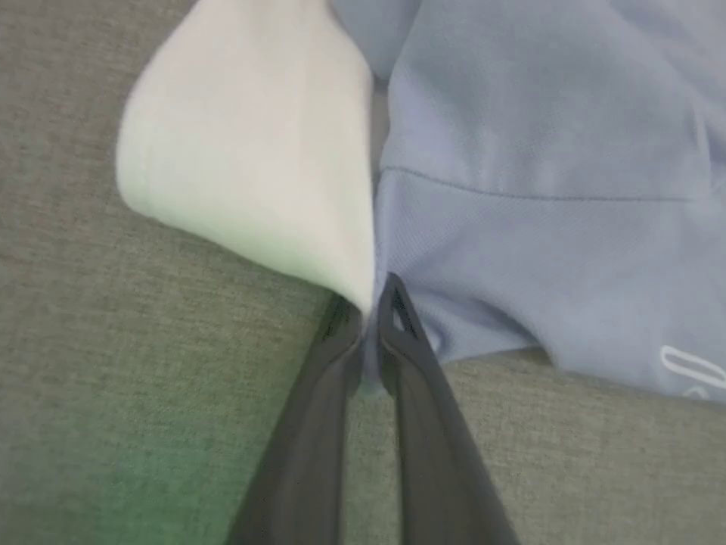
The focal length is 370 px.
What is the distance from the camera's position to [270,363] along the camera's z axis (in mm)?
92

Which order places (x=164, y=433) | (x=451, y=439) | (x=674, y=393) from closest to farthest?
(x=451, y=439) < (x=164, y=433) < (x=674, y=393)

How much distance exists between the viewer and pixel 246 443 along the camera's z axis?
90mm

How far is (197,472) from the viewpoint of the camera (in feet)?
0.287

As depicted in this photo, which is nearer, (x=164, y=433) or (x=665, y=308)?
(x=164, y=433)

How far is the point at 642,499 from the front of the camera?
0.107 meters

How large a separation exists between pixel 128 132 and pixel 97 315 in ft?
0.148

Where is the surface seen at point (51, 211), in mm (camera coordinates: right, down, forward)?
(-77, -15, 87)

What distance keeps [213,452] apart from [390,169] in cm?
8.5

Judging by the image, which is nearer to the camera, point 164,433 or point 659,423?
point 164,433

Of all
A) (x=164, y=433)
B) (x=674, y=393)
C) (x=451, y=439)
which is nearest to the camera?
(x=451, y=439)

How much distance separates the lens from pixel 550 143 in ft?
0.352

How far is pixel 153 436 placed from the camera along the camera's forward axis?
86mm

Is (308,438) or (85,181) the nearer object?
(308,438)

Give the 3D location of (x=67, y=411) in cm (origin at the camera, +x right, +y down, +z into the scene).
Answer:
(-6.9, 3.3, 8.3)

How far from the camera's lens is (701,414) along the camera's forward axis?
11.5cm

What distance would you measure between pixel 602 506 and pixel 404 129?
0.121 meters

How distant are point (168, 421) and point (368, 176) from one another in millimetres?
80

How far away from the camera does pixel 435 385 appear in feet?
0.234

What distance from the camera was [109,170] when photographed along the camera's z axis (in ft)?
0.298

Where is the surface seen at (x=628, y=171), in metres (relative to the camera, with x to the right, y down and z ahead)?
(0.081, -0.031, 0.111)

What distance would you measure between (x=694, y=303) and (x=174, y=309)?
155mm
